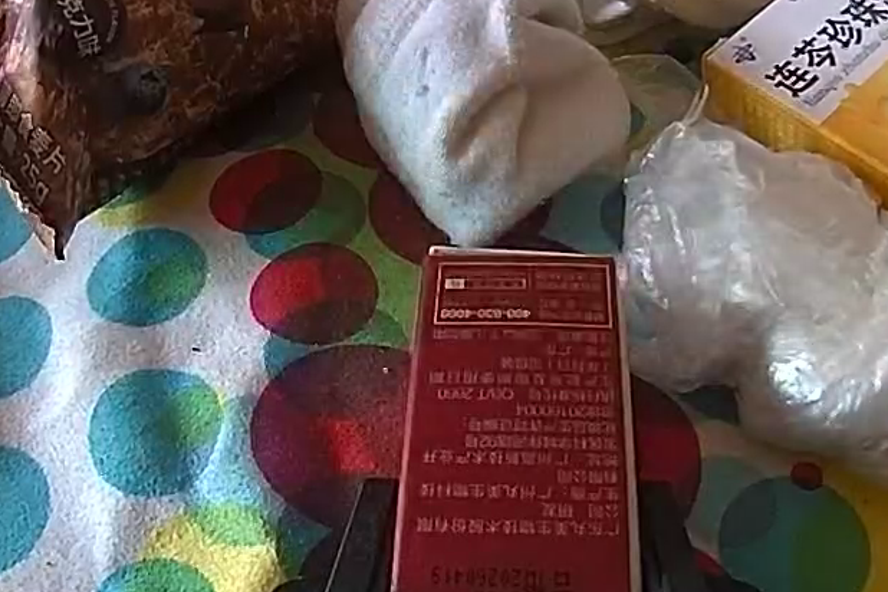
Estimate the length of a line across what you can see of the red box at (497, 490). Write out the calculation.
Physical size ≈ 2.8 cm
Opposite edges: (397, 490), (638, 490)
Apparent size = 638 − 397 = 241 px
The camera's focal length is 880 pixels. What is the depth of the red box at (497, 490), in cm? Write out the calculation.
Depth = focal length × physical size / apparent size = 880 × 2.8 / 241 = 10.2 cm
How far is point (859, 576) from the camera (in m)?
0.12
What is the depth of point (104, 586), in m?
0.12
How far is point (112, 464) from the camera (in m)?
0.13
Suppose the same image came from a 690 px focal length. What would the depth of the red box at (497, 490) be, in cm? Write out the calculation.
Depth = focal length × physical size / apparent size = 690 × 2.8 / 241 = 8.0 cm
